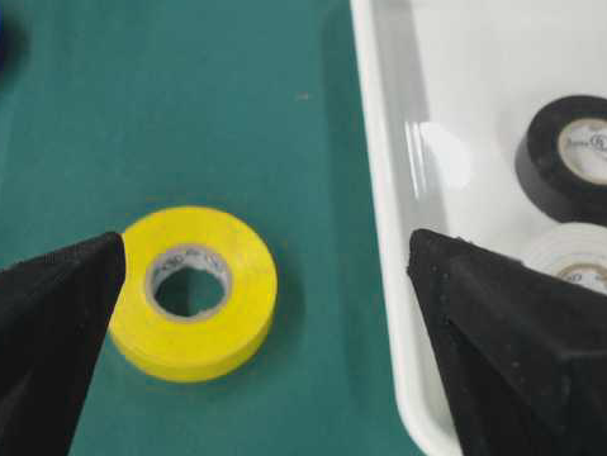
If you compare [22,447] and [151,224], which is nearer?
[22,447]

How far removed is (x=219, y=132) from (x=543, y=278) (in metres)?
0.285

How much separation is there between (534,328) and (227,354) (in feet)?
0.755

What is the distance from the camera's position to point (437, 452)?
0.288m

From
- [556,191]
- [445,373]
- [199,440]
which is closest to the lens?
[445,373]

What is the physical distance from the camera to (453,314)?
135mm

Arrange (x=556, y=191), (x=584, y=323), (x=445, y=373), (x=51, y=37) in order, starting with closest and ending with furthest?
(x=584, y=323), (x=445, y=373), (x=556, y=191), (x=51, y=37)

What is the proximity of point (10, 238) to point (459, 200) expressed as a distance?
0.202 m

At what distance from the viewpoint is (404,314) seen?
0.310m

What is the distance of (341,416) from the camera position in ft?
1.076

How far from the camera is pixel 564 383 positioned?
9.3 cm

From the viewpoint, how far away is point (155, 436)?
0.318 metres

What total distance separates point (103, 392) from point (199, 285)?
6.0 centimetres

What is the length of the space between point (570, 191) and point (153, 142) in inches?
7.54

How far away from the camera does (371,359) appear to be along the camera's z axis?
34.1 centimetres

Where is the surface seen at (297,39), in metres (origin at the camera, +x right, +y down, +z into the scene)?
(-0.003, -0.097, 0.424)

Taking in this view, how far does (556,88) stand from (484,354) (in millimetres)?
332

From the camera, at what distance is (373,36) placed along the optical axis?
37.6cm

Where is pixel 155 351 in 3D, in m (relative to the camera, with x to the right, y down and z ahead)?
(-0.057, 0.048, 0.317)

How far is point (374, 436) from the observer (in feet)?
1.066

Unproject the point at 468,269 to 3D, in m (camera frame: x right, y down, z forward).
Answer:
(0.025, 0.006, 0.127)

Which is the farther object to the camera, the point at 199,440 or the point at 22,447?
the point at 199,440

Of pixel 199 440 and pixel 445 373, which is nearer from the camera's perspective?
pixel 445 373
